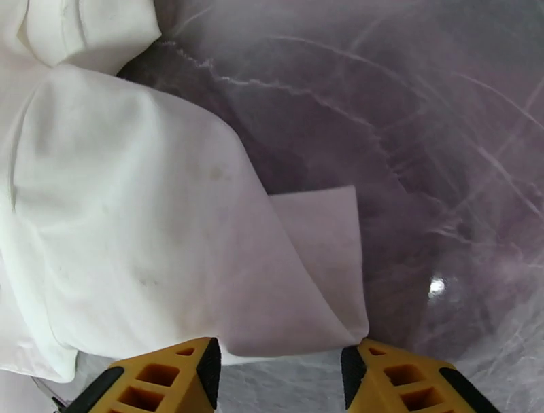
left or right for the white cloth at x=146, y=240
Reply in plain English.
Compared with the jaws, the white cloth at x=146, y=240 is off to the left.
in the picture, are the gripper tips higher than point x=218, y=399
Yes.
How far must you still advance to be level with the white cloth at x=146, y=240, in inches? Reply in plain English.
For the fingertips to be even with the white cloth at x=146, y=240, the arm must advance 0.8 inches.
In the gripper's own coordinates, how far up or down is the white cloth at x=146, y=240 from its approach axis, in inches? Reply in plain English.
To line the gripper up with the white cloth at x=146, y=240 in its own frame, it must move 1.3 inches up.
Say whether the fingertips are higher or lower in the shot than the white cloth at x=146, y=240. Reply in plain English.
The fingertips are lower in the shot.
